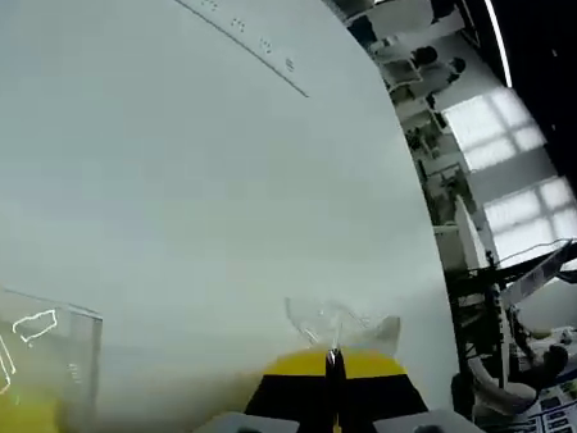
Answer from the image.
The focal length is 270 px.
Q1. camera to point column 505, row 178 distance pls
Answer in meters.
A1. 3.504 m.

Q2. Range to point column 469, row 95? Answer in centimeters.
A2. 415.9 cm.

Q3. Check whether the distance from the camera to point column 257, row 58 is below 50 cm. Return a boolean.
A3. True

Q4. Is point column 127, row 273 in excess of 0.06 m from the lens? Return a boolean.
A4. True

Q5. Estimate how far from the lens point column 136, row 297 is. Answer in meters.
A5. 0.110 m.

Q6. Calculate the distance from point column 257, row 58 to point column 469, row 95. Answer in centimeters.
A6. 578.2 cm.

